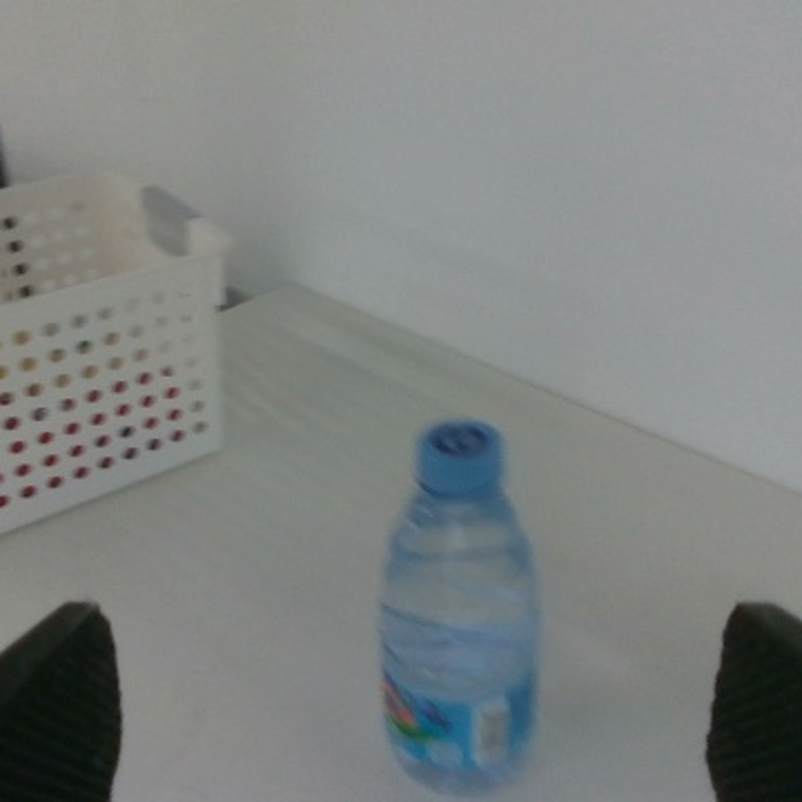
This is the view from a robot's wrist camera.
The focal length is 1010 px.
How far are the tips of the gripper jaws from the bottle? 25.2 cm.
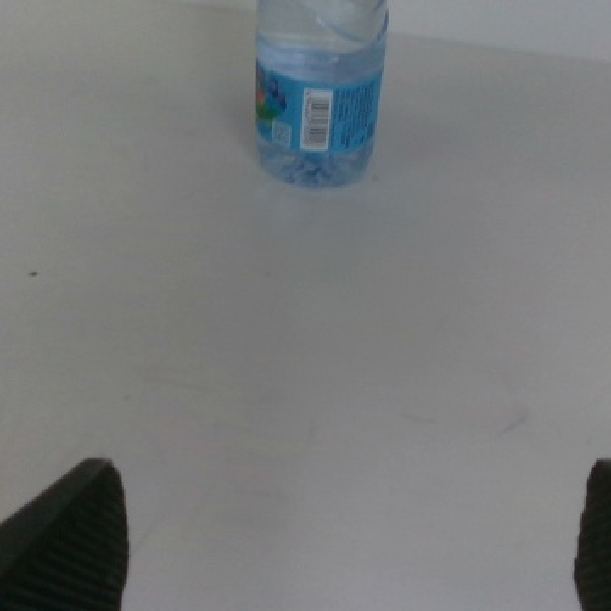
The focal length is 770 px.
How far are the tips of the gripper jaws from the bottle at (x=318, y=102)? 28.0 cm.
